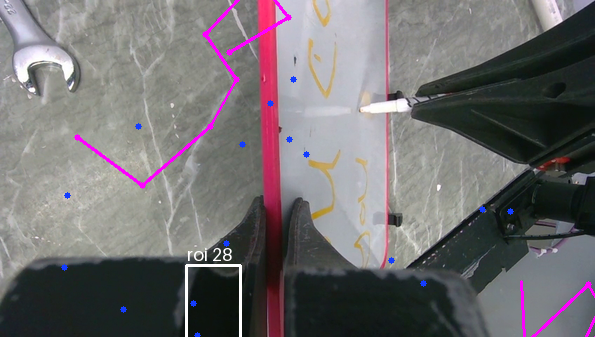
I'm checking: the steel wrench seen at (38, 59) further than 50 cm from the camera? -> Nope
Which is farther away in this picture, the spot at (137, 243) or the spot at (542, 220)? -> The spot at (542, 220)
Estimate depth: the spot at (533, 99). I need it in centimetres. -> ~15.6 cm
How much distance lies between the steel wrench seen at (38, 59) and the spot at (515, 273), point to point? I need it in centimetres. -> ~70.3 cm
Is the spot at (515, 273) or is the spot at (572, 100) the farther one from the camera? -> The spot at (515, 273)
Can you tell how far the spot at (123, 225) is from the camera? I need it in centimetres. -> ~28.4 cm
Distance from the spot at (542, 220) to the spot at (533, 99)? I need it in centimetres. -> ~49.4 cm
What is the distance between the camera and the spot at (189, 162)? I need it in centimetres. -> ~30.3 cm
